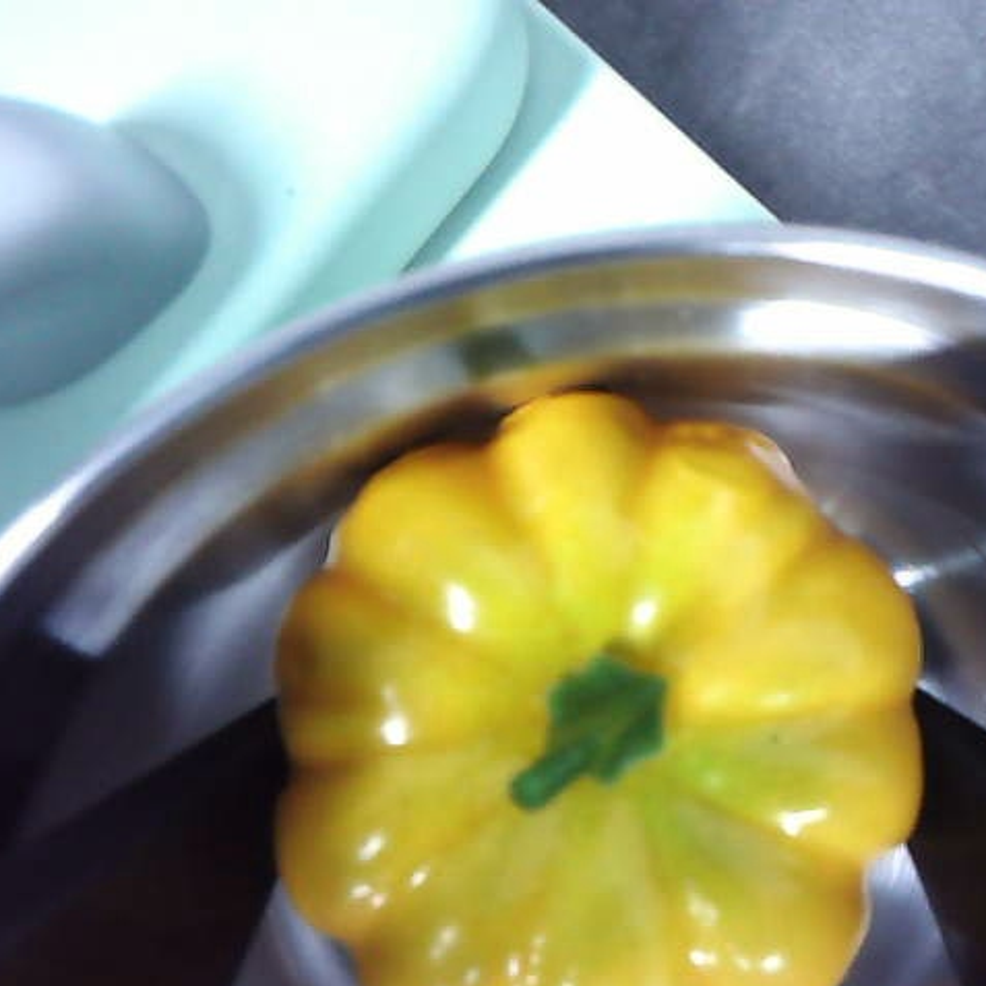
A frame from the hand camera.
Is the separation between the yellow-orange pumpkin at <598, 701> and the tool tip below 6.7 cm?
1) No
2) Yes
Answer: 2)
